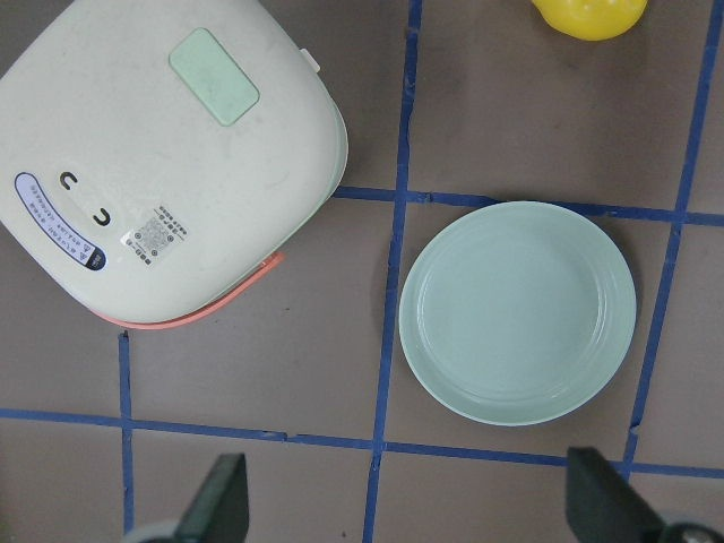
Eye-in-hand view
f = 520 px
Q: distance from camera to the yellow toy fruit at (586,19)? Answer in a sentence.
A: It's roughly 38.0 cm from the lens.
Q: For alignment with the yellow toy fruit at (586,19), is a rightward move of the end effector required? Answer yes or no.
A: Yes
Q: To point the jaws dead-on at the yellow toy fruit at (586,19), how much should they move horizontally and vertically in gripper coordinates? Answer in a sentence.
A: The gripper should go 14.9 cm right and 22.1 cm up.
